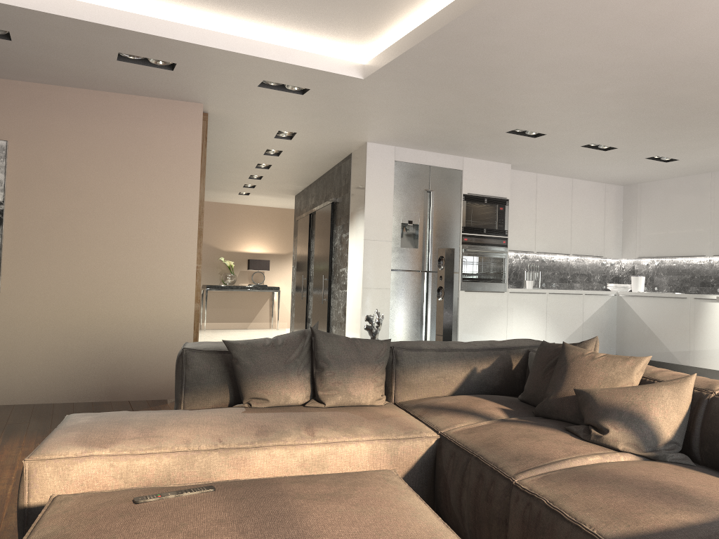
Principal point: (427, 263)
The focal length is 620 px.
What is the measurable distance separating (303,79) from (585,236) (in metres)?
5.02

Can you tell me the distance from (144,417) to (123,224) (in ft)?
9.46

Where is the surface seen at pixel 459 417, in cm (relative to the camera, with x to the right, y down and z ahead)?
(15, 71, 285)

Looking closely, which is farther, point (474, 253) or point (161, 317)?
point (474, 253)

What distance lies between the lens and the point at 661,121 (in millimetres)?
5350

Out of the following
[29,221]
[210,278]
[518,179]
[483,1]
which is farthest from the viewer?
[210,278]

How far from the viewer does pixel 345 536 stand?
1440 millimetres

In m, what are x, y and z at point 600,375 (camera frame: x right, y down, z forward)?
(0.76, 0.49, 2.70)

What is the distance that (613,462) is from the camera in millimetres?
2154

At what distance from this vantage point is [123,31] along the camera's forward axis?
376cm

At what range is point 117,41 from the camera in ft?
12.9

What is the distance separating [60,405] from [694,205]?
280 inches

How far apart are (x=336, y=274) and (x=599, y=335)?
11.6ft

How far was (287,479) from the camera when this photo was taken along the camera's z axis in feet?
6.26

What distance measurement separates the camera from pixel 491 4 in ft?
10.6

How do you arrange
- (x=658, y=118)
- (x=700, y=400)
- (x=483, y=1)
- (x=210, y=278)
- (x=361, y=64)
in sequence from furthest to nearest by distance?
(x=210, y=278) → (x=658, y=118) → (x=361, y=64) → (x=483, y=1) → (x=700, y=400)

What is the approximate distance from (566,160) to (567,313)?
6.51 feet

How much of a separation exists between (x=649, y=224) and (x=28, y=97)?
23.3ft

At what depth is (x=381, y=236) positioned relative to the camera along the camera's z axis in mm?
6578

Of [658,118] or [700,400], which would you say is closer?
[700,400]

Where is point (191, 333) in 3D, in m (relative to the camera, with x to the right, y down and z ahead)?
(-1.99, 0.59, 5.20)

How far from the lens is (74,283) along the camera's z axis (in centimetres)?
490

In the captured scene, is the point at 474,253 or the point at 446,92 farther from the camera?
the point at 474,253
